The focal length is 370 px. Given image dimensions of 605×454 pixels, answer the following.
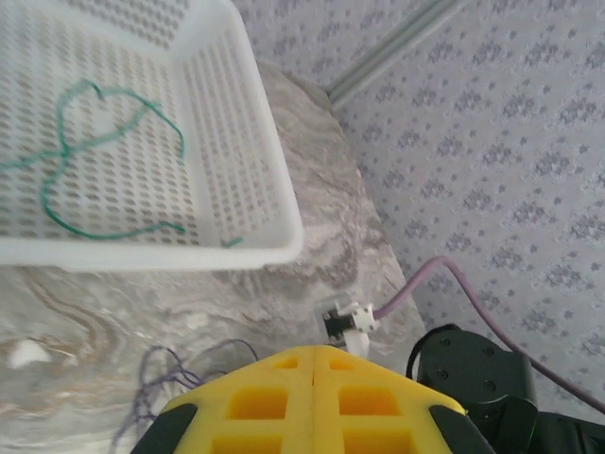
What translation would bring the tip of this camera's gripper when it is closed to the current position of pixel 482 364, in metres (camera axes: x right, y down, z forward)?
(0.109, 0.051, 0.137)

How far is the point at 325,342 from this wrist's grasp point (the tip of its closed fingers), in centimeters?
21.5

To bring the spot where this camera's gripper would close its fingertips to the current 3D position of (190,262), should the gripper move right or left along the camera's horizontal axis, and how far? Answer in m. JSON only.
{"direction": "left", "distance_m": 0.079}

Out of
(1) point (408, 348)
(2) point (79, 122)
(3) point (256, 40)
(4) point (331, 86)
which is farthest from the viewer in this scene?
(4) point (331, 86)

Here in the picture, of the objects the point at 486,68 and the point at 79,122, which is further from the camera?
the point at 486,68

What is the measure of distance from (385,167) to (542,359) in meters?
0.452

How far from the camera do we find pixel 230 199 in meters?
0.389

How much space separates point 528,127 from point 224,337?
59.4cm

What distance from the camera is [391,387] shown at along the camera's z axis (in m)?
0.069

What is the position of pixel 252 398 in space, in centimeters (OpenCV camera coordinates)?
(-1.1, 3.3, 7.2)

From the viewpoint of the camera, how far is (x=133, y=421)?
0.906 feet

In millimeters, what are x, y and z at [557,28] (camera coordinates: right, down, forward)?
(405, -322, 594)

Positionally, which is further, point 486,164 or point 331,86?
point 331,86

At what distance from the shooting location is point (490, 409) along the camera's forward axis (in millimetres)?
213

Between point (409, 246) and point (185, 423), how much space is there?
737 millimetres

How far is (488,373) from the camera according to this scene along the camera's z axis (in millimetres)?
225

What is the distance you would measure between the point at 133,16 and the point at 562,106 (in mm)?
635

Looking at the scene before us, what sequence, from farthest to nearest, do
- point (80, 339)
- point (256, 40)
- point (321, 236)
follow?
point (256, 40) → point (321, 236) → point (80, 339)

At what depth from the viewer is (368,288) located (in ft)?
1.929

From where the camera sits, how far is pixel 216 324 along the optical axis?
0.363m

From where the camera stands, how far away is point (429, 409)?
0.203 feet

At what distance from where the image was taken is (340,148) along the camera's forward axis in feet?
2.404

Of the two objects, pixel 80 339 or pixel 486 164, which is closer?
pixel 80 339

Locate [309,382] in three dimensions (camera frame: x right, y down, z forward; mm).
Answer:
(0, 30, 71)

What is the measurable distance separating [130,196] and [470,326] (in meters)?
0.616

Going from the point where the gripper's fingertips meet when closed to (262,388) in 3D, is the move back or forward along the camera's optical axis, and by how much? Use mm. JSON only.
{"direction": "back", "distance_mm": 22}

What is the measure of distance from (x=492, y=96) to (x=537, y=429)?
1.881 ft
